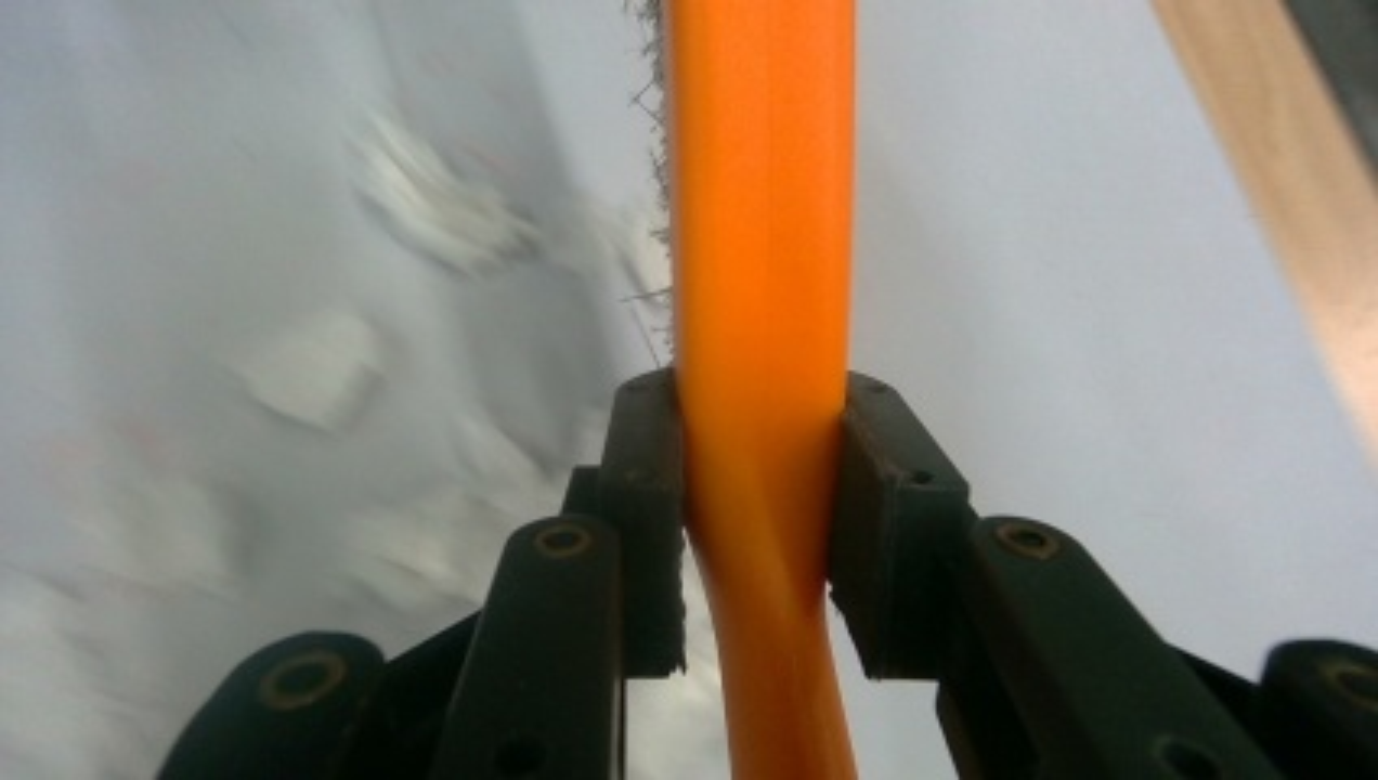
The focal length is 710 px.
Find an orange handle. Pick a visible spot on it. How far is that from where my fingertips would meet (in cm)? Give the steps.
Where the fingertips would meet: at (743, 430), depth ≈ 11.2 cm
Orange handle: at (758, 66), depth ≈ 7.8 cm
Forward = object depth - fingertip depth = 7.8 - 11.2 = -3.4 cm
Right of the fingertips ≈ -0.1 cm
Down from the fingertips ≈ -4.2 cm
Distance = sqrt(forward^2 + right^2 + down^2) = sqrt((-3.4)^2 + (-0.1)^2 + (-4.2)^2) = 5.4 cm
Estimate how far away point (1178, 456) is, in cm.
25.1
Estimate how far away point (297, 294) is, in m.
0.211
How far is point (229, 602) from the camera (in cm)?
19.0
